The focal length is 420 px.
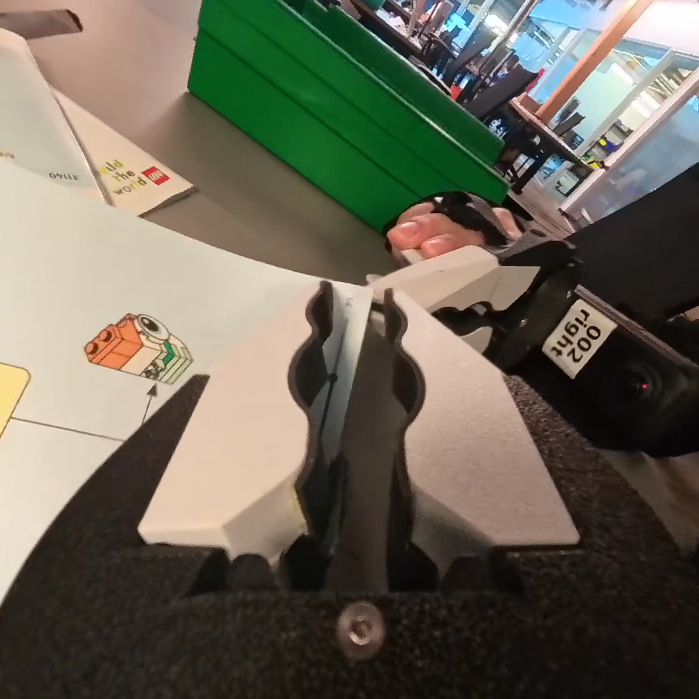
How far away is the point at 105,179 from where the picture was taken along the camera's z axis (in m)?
0.232

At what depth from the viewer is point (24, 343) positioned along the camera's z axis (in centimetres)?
10.9

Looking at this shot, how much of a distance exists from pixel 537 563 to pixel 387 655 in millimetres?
26

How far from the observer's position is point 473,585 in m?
0.058

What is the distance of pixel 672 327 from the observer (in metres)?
0.457

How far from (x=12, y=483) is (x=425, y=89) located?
523 millimetres

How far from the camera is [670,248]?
82.4 centimetres

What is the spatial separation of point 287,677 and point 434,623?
17 millimetres

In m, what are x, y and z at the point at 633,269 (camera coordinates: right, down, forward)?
(0.584, -0.168, 0.854)

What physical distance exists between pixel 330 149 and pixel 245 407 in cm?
32.1

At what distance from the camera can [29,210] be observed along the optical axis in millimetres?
117

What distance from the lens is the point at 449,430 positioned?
8.2 centimetres

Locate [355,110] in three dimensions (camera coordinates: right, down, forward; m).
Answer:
(0.006, -0.188, 0.325)

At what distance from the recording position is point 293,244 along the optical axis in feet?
0.981

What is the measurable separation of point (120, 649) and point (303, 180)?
0.372 metres

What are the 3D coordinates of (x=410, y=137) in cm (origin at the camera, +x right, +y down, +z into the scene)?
(4.8, -16.7, 32.4)

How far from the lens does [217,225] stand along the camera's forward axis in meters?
0.265
